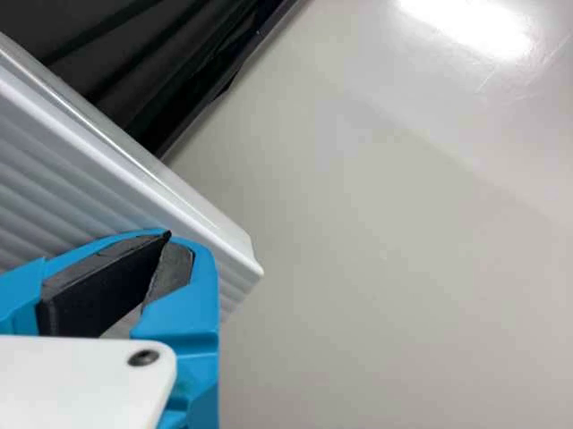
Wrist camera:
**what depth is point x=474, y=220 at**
81.0 cm.

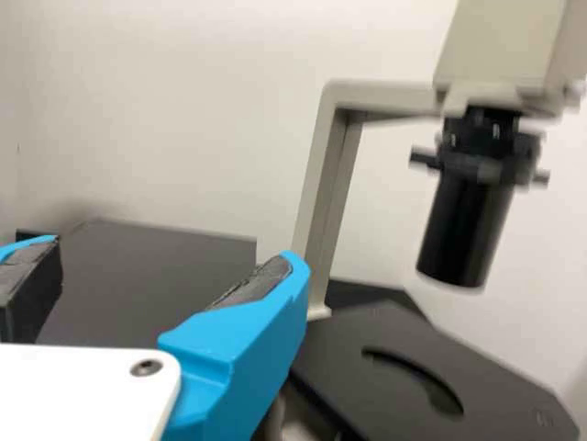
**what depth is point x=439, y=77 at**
26.6 cm.

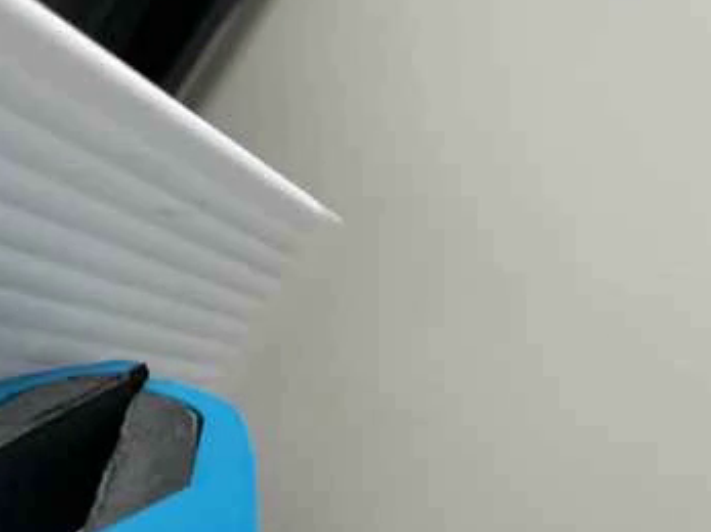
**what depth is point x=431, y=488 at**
83.3 cm.

